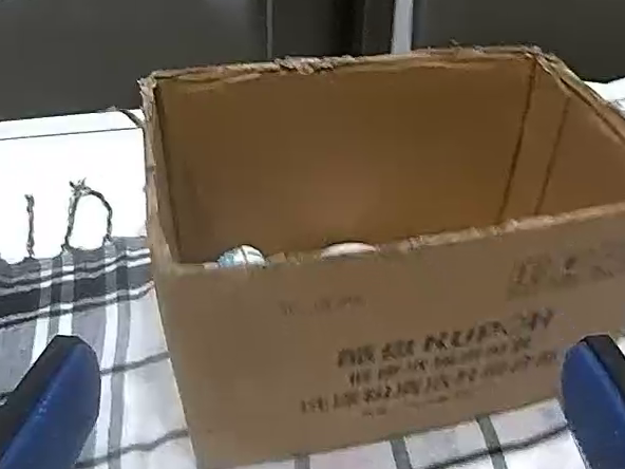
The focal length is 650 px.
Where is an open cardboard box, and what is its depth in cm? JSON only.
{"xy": [400, 295], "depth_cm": 24.5}
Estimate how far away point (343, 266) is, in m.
0.229
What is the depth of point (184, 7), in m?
0.589
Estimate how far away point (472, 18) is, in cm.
67.4
